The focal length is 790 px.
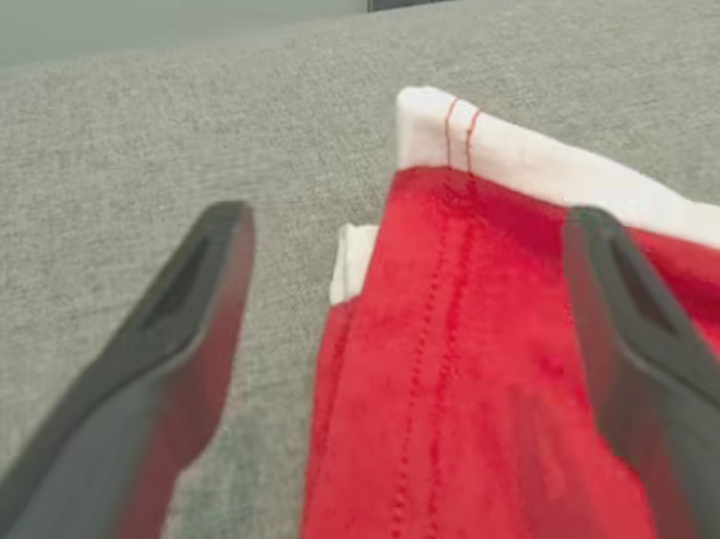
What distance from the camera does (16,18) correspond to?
481 mm

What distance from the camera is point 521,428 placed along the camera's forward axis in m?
0.131

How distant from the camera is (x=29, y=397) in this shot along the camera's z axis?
0.456 feet

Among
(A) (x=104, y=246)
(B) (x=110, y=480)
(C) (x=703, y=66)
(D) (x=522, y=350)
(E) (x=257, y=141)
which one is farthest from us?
(C) (x=703, y=66)

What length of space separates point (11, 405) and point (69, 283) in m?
0.029

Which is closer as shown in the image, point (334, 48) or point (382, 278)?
point (382, 278)

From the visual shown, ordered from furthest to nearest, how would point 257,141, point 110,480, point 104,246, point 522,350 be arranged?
point 257,141 → point 104,246 → point 522,350 → point 110,480

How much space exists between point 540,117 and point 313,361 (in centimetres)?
9.7

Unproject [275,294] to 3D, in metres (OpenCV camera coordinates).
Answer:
(-0.017, 0.005, 0.157)

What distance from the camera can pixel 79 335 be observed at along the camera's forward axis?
14.8cm

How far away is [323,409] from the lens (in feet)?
0.451

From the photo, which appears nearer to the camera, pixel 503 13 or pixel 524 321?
pixel 524 321

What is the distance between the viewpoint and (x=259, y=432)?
0.446 ft

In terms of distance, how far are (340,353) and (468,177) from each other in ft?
0.147

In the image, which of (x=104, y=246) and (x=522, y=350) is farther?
(x=104, y=246)

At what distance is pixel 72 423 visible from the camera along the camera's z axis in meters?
0.073

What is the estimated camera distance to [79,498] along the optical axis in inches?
2.68

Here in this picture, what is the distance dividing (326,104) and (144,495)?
0.145 meters

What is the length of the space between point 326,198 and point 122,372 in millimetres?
103

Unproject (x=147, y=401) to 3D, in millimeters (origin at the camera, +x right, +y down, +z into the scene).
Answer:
(-20, 12, 77)

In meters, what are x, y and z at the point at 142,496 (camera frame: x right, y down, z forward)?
(-0.020, 0.021, 0.074)

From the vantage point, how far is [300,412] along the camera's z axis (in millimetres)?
140
